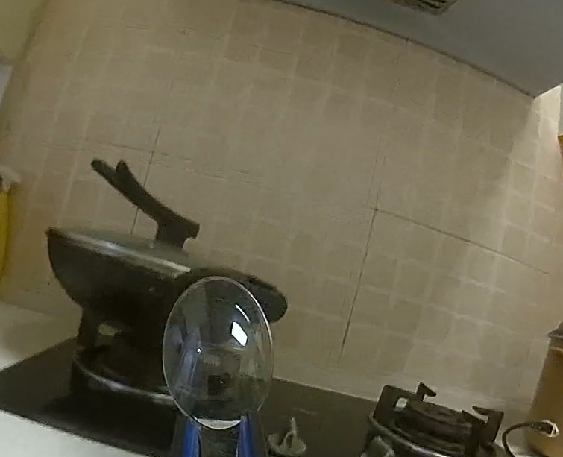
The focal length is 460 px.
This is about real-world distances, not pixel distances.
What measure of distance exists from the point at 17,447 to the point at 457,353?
2.813ft

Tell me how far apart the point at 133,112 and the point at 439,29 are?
0.673 metres

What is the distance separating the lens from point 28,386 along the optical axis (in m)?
0.390

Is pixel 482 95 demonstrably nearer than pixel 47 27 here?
No

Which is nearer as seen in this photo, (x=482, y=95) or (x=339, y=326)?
(x=339, y=326)

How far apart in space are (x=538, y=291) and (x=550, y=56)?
52.1 cm

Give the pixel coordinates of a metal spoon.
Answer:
(218, 346)

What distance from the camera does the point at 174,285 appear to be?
0.433 metres

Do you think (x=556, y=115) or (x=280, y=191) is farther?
(x=556, y=115)

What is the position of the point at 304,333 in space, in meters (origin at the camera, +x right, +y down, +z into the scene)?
(0.046, 0.201, 0.868)

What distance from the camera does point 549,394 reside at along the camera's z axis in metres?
0.684

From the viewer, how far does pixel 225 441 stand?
0.112 metres

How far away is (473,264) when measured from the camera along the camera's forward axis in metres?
0.921

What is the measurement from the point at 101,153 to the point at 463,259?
2.520 ft

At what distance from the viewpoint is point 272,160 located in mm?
893

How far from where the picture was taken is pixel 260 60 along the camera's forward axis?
0.910 metres

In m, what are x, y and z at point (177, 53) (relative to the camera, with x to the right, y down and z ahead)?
(-0.203, -0.372, 0.893)

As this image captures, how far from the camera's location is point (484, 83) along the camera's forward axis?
965 mm
